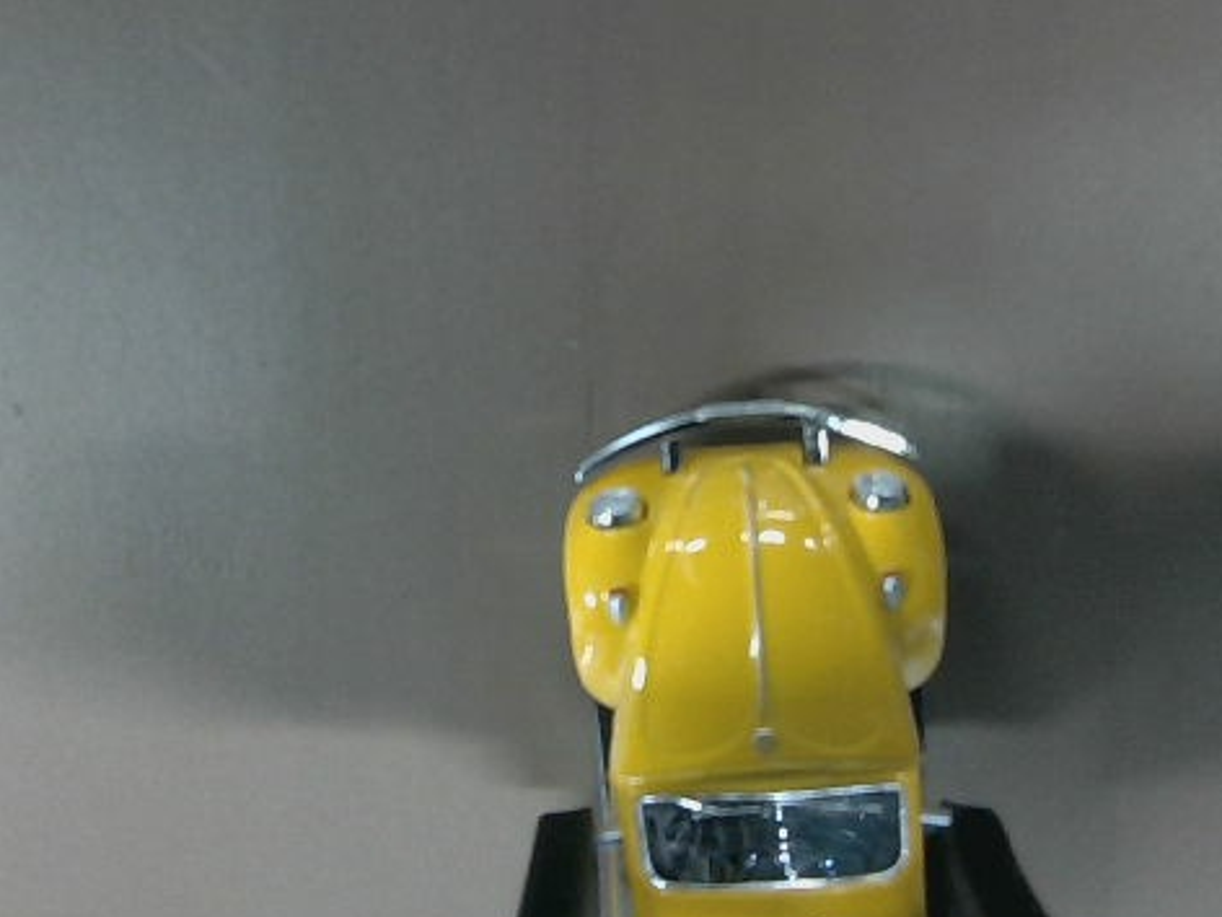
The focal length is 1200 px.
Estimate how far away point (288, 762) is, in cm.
18.5
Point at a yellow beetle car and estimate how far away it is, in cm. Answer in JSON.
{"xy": [754, 576], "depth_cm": 13.9}
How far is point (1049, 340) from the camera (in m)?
0.17
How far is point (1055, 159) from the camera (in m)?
0.16
